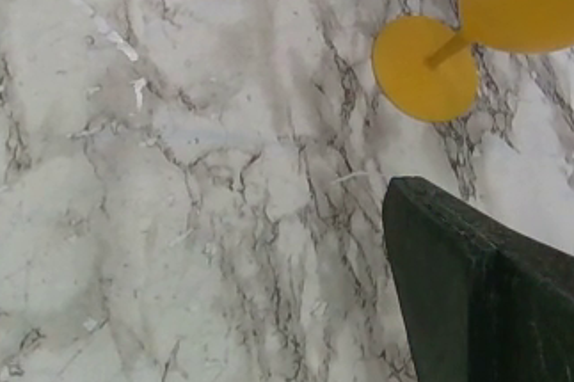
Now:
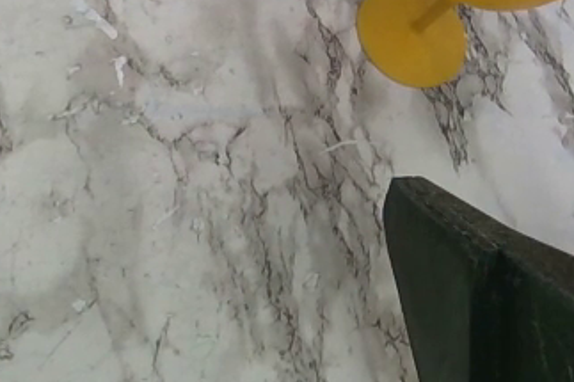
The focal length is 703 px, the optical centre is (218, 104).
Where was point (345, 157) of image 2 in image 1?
[356, 187]
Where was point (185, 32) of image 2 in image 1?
[204, 58]
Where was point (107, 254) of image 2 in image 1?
[120, 275]
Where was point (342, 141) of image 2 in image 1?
[353, 172]
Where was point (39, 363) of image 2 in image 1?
[49, 381]
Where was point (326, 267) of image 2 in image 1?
[334, 296]
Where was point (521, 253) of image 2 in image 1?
on the gripper
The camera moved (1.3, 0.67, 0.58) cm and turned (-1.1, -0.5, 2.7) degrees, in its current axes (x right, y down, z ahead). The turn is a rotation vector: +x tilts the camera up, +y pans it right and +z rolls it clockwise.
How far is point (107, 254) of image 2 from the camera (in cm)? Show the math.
Match in image 1: (120, 275)
Lens distortion: small
Without the rotation = (120, 275) rotated by (1.1, 0.5, -2.7) degrees = (134, 265)
Shift in x = 134 - 107 = 27 px
Pixels from centre = 134 - 218 = -84 px
Depth = (focal length · move right - pixels from centre · move ahead) / shift = (703 · 1.3 - (-84) · 0.58) / 27 = (913.9 - (-48.72)) / 27 = 962.62 / 27 = 35.7 cm
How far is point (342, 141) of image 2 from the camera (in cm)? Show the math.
Match in image 1: (353, 172)
Lens distortion: small
Without the rotation = (353, 172) rotated by (1.1, 0.5, -2.7) degrees = (362, 152)
Shift in x = 362 - 342 = 20 px
Pixels from centre = 362 - 218 = 144 px
Depth = (focal length · move right - pixels from centre · move ahead) / shift = (703 · 1.3 - 144 · 0.58) / 20 = (913.9 - 83.52) / 20 = 830.38 / 20 = 41.5 cm
